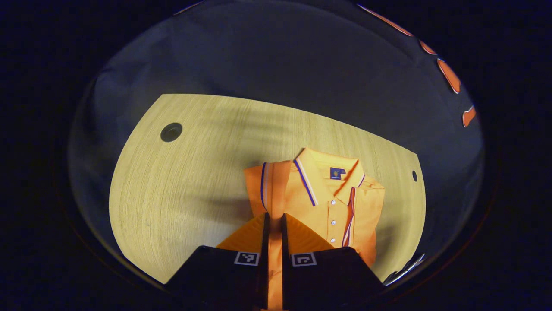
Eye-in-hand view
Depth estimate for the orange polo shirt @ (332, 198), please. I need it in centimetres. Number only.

25.3

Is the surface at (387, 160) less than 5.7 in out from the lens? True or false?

false

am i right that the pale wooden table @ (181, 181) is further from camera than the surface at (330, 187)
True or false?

false

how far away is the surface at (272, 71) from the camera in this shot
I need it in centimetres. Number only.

24.9

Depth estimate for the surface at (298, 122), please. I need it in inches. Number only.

13.4

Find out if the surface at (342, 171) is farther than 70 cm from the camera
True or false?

false

